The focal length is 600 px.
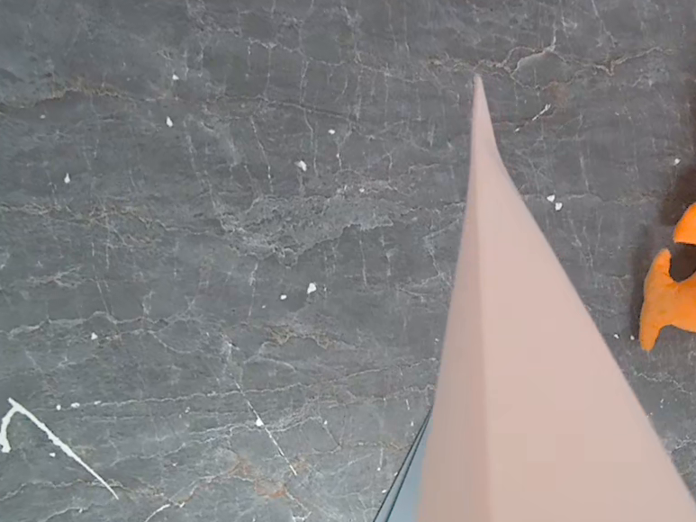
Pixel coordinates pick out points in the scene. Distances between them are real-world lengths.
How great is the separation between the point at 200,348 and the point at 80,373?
0.057 m

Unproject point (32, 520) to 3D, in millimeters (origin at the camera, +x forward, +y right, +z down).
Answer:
(357, -152, 126)

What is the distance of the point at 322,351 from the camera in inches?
14.91

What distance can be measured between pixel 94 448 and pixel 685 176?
1.361ft

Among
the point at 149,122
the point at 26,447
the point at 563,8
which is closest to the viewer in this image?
the point at 26,447

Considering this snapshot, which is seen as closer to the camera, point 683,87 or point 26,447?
point 26,447

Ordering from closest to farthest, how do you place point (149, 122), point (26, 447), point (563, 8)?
point (26, 447)
point (149, 122)
point (563, 8)

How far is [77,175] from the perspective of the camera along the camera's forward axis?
14.98 inches

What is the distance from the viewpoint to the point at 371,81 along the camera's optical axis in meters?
0.402

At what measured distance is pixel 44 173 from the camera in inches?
14.94

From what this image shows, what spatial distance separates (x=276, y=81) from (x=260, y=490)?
8.85 inches

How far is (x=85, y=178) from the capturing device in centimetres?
38.1

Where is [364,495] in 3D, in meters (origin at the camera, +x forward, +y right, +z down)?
(0.369, 0.012, 0.133)

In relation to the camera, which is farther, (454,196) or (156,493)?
(454,196)

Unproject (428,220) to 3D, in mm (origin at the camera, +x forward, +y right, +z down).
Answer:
(394, 54, -24)

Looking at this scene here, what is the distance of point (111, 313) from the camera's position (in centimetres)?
37.3

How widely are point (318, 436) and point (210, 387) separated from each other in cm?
6.5

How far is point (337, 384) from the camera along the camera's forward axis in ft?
1.237

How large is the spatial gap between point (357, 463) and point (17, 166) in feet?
0.755

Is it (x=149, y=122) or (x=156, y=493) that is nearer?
(x=156, y=493)

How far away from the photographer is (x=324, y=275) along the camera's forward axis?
38.5 cm

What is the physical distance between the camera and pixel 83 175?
0.381 m

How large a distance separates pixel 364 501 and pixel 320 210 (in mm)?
168
